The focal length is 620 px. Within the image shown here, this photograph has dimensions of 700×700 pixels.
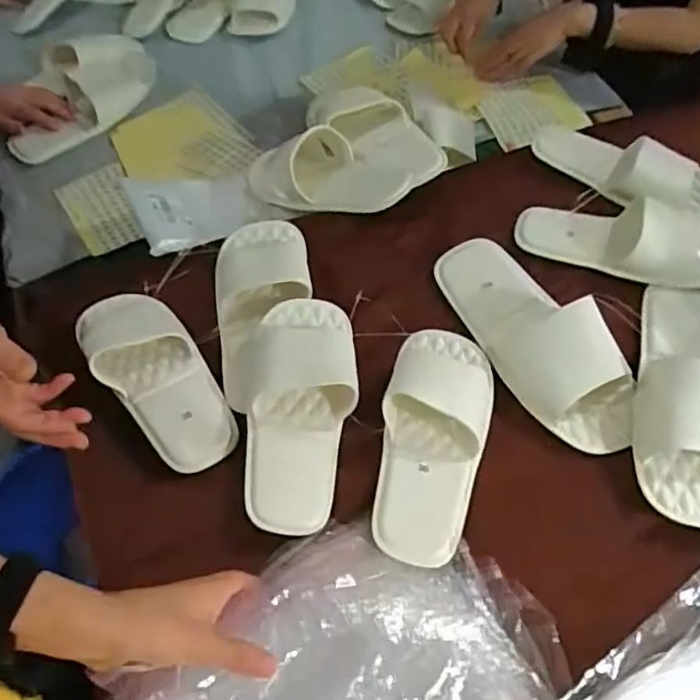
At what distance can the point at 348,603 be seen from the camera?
485mm

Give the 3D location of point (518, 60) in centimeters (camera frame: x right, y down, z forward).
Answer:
(27.5, -47.2, 101.3)

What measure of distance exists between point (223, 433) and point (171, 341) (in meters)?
0.112

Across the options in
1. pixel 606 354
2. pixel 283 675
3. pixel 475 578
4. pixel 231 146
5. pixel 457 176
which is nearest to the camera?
pixel 283 675

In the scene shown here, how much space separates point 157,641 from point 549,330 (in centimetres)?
43.4

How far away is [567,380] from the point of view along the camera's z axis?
59.1 cm

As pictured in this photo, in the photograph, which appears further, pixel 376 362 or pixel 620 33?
pixel 620 33

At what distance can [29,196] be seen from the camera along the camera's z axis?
88.4 cm

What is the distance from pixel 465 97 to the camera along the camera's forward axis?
103.0 centimetres

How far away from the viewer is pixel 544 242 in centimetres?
72.4

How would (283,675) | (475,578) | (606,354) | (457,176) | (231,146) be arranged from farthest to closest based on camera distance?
(231,146)
(457,176)
(606,354)
(475,578)
(283,675)

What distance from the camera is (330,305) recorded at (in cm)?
65.0

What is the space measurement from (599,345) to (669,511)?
0.157m

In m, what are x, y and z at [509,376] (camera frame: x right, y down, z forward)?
(0.159, 0.026, 0.618)

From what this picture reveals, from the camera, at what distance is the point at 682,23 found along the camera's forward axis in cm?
97.4

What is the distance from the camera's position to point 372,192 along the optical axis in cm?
74.0

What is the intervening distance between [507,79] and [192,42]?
534mm

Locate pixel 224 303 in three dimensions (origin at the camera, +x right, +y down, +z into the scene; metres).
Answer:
(-0.135, -0.050, 0.670)

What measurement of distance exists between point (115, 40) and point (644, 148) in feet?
2.622

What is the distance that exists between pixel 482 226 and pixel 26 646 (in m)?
0.623

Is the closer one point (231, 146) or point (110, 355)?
point (110, 355)

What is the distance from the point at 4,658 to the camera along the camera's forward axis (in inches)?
14.93

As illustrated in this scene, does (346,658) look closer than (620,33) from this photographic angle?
Yes
